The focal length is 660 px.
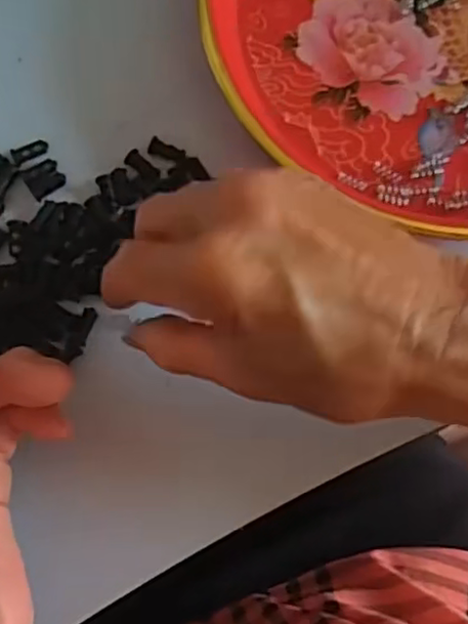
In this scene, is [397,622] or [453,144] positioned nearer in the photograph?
[453,144]

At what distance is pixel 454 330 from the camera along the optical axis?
7.78 inches

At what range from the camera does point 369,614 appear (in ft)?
1.169

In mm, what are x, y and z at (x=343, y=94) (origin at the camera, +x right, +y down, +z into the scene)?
(48, -96, 295)

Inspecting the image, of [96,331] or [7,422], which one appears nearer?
[7,422]

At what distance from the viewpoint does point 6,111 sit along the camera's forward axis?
11.82 inches

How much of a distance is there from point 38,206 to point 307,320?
15.4 cm

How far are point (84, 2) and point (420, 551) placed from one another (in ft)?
1.163

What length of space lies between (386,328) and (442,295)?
0.023 metres

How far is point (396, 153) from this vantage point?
0.290 meters

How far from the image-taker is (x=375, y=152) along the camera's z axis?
290mm

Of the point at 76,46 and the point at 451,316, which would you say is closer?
the point at 451,316

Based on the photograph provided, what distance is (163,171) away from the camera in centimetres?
29.1

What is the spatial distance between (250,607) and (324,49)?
0.995ft

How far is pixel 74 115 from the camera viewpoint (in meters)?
0.299

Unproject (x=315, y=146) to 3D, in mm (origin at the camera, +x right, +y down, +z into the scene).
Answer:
(36, -73, 291)

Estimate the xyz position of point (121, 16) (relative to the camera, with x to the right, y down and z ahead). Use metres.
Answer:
(-0.053, -0.139, 0.310)

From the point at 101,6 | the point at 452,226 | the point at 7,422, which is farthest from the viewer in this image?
the point at 101,6

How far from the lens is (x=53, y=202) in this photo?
0.288 m

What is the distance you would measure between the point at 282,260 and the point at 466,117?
150 millimetres

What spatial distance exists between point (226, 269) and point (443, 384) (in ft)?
0.235

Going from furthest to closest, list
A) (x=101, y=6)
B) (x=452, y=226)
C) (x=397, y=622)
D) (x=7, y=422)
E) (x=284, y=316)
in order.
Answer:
(x=397, y=622), (x=101, y=6), (x=452, y=226), (x=7, y=422), (x=284, y=316)

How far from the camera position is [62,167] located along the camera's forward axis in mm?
292
